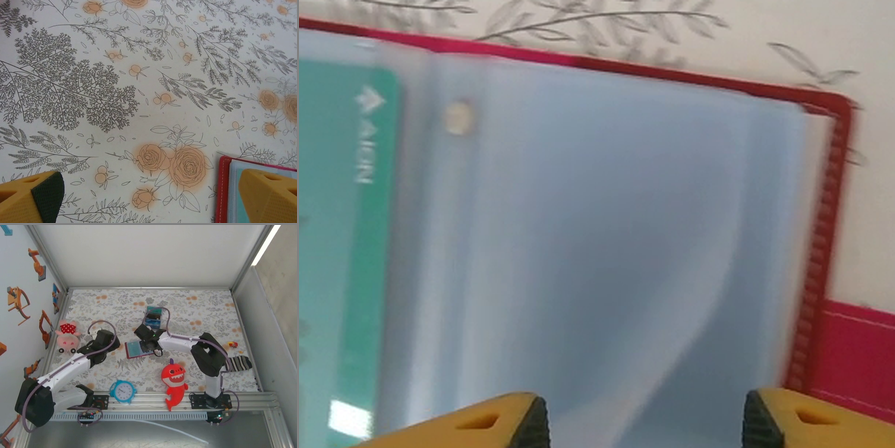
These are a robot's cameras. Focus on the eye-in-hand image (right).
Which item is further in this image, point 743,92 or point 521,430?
point 743,92

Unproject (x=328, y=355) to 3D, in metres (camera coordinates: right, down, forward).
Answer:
(-0.052, 0.026, 0.117)

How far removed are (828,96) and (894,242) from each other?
0.03m

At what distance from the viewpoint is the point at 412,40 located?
4.84 inches

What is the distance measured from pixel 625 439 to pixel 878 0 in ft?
0.35

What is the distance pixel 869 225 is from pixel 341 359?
110mm

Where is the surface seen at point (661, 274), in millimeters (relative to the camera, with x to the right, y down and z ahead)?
(14, 11, 121)

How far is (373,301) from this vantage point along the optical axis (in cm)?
11.6

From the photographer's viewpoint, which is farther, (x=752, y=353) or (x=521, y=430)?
(x=752, y=353)

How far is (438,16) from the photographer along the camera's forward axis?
12.3 cm

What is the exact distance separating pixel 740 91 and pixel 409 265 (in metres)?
0.08

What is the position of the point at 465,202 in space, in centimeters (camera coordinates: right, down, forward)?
(-2.8, -0.5, 12.4)

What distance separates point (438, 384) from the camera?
12.6 cm

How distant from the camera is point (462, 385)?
0.414ft

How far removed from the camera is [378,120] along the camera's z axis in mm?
113

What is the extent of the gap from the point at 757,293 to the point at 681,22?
5.9cm

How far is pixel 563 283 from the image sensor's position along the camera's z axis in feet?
0.41

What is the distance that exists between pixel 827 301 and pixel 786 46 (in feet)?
0.18

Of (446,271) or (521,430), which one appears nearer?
(521,430)

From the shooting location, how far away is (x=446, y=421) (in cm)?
8.2

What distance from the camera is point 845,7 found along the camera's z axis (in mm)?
114
